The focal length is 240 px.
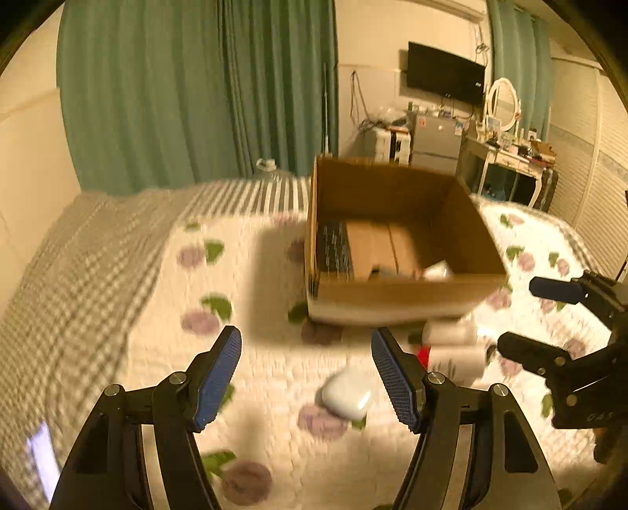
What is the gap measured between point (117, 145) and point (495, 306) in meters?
1.338

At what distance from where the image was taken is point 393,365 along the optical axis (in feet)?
0.286

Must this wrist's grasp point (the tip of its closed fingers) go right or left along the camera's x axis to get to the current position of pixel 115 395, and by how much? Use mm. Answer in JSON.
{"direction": "left", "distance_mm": 67}

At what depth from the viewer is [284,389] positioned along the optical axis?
21.5 centimetres

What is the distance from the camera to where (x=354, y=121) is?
171.6 centimetres

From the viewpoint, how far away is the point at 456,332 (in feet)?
0.752

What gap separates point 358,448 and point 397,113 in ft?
6.054

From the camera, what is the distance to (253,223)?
0.380m

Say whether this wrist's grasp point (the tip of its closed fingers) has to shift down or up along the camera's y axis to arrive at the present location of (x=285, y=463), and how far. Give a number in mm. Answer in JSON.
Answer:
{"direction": "down", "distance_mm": 129}

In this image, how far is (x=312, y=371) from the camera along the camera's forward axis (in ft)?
0.764

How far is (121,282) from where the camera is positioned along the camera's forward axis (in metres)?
0.288

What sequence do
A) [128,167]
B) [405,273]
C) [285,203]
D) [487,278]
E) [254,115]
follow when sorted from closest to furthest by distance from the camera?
[487,278], [405,273], [285,203], [128,167], [254,115]

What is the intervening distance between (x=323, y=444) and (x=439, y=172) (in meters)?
0.366

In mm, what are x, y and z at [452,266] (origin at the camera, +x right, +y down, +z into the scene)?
(220, -2, 311)

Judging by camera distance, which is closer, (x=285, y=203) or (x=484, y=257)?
(x=484, y=257)

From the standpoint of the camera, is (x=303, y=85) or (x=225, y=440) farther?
(x=303, y=85)

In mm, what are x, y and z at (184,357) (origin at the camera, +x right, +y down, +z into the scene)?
(-128, 95, 222)

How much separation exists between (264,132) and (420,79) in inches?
56.31

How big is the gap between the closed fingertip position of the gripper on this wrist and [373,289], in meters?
0.090

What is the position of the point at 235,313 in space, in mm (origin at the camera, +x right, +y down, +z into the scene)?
(-82, 54, 276)

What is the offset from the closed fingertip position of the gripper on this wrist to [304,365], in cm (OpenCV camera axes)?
(0.1, 6.6, 10.7)

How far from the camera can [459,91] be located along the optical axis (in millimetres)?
1282

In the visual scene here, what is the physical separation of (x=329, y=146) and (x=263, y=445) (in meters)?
2.164

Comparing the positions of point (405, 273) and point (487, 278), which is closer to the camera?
point (487, 278)

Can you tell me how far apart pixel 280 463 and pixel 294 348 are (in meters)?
0.125

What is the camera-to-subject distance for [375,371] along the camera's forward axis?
23.4 cm

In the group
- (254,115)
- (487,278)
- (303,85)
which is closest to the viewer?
(487,278)
